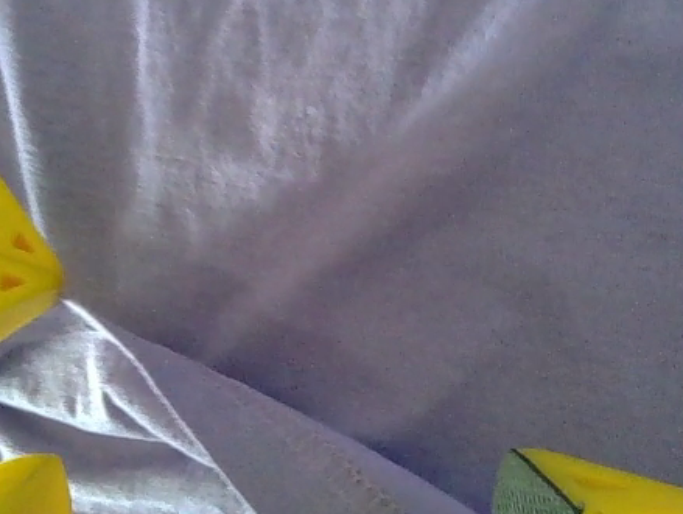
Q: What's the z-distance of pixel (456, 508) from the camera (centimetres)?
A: Roughly 12.4 centimetres
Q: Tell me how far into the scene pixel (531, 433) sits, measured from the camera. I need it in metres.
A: Roughly 0.133 metres
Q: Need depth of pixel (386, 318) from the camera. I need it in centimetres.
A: Roughly 14.8 centimetres
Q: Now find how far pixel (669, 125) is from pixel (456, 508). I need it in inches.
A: Roughly 3.4 inches
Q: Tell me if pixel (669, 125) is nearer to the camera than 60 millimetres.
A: Nope
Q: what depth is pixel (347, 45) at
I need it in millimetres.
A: Roughly 159 millimetres
